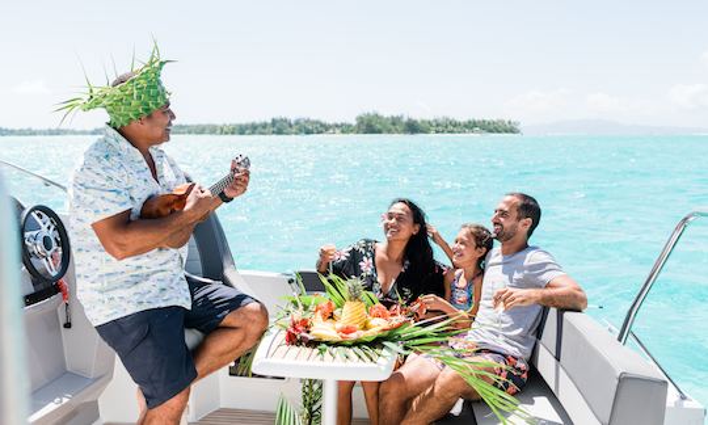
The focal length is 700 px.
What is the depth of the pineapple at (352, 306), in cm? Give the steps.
Edge pixels: (358, 279), (349, 327)
Actual size ≈ 15.3 cm
Size in the image = √((358 − 349)² + (327 − 279)²) = 49 px
Distance = focal length × actual size / size in the image = 700 × 15.3 / 49 = 218.6 cm
